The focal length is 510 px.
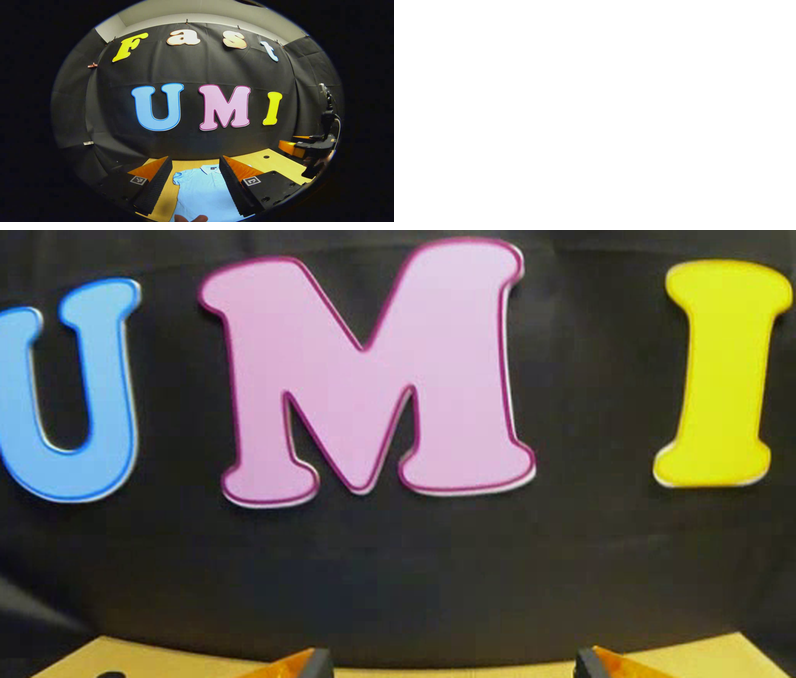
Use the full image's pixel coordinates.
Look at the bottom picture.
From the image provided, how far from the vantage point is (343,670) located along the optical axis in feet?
2.161

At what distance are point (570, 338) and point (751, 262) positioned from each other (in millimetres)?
277

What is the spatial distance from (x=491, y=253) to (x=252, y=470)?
1.242 feet

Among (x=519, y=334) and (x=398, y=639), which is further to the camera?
(x=398, y=639)

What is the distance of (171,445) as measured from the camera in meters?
0.545

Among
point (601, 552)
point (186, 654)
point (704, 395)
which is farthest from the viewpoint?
point (186, 654)

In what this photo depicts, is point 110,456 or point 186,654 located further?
point 186,654

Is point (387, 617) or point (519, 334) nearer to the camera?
point (519, 334)

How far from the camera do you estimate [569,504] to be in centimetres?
54.3

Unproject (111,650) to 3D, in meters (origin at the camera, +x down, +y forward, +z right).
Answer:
(0.392, 0.698, -0.514)

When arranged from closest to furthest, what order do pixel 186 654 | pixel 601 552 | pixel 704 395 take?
pixel 704 395 < pixel 601 552 < pixel 186 654

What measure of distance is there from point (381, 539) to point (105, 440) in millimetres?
375

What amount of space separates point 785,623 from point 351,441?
706 millimetres

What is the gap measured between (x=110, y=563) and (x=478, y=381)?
0.583 m

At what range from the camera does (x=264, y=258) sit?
0.498 m

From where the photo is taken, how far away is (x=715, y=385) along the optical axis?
0.490 m

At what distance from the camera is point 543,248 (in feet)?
1.569

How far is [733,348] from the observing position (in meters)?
0.475

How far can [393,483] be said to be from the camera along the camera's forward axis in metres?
0.543

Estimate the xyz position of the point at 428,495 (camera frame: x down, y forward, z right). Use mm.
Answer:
(53, 545, 34)

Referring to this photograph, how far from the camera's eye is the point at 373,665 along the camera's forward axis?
25.60 inches

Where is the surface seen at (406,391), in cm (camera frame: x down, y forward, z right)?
(-7.5, 51.6, 0.8)

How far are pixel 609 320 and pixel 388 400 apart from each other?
0.263 m
